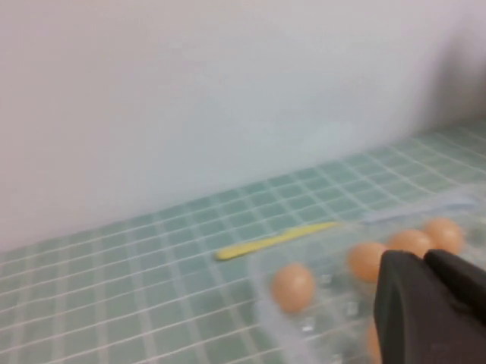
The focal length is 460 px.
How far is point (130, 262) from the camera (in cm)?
64.2
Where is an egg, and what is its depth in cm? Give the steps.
Pixel: (292, 283)
Edges: (281, 269), (306, 306)
Apparent size = √((306 − 281)² + (306 − 269)²) = 45 px
Actual size ≈ 4.6 cm
Depth = focal length × actual size ÷ apparent size = 460 × 4.6 ÷ 45 = 47.0 cm
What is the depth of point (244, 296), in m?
0.53
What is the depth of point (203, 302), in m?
0.54
